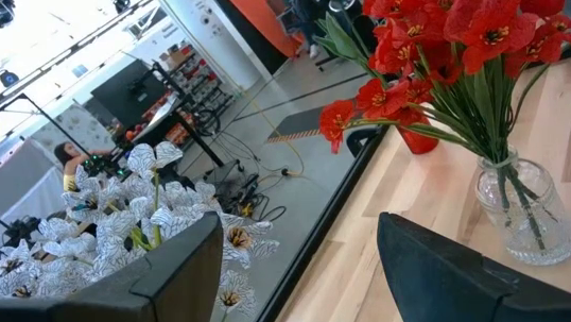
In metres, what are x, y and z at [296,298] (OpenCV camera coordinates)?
(0.017, 0.212, 0.530)

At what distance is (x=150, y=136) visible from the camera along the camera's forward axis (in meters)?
3.204

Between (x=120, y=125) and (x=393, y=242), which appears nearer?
(x=393, y=242)

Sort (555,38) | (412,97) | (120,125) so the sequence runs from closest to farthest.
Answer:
1. (555,38)
2. (412,97)
3. (120,125)

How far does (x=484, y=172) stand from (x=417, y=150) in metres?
0.278

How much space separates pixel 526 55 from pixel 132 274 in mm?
263

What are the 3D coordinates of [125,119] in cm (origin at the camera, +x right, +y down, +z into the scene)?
(-144.8, -37.5, 305.3)

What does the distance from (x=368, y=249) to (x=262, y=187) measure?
2.593m

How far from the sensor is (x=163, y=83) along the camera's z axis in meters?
3.349

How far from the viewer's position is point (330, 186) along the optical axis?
2423 mm

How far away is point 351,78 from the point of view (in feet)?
12.538

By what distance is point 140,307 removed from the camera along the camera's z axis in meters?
0.053

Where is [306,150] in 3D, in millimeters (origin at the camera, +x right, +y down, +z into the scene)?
(184, -95, 3132)

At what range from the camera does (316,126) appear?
3.386 m

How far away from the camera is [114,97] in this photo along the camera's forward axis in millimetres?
2979

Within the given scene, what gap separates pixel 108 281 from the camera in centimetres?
6.2

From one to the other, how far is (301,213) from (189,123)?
1.735m

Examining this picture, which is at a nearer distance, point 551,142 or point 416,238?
point 416,238

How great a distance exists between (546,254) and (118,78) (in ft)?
10.848

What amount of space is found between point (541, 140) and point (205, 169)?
12.352ft

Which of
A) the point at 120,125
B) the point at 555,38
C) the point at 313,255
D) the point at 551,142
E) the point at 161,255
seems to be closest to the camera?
the point at 161,255

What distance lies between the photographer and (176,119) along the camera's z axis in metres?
3.365

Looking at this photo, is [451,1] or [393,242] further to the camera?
[451,1]
